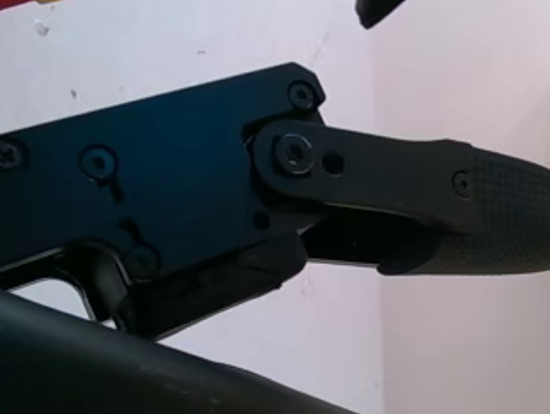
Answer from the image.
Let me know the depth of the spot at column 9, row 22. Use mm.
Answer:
Roughly 254 millimetres.
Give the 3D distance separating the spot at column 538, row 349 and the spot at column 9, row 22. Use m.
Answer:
That's roughly 0.672 metres.
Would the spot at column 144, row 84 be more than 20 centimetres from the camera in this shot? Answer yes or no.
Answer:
yes
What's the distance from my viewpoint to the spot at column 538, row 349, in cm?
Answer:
It's 75.5 centimetres away.
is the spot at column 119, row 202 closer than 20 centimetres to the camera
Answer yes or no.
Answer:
yes
